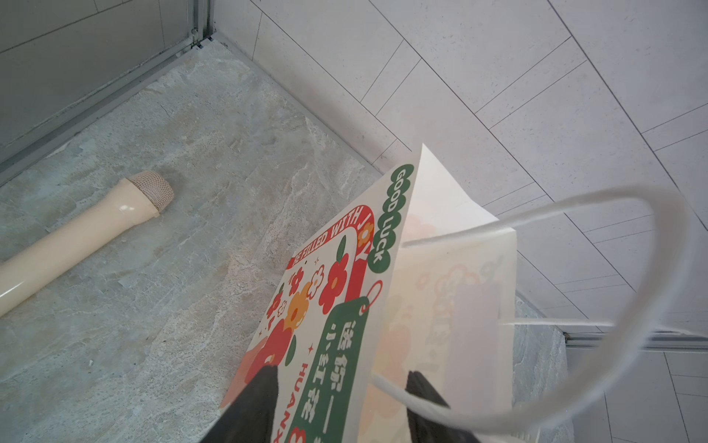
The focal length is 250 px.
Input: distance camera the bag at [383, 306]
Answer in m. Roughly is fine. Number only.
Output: 0.10
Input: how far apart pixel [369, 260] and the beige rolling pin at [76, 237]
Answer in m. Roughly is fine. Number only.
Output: 0.30
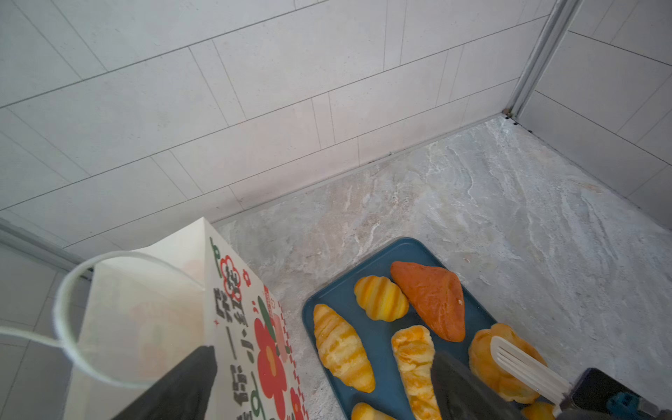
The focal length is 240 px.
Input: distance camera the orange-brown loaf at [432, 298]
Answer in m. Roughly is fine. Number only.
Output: 0.37
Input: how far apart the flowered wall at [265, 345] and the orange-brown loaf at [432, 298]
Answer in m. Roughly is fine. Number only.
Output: 0.26
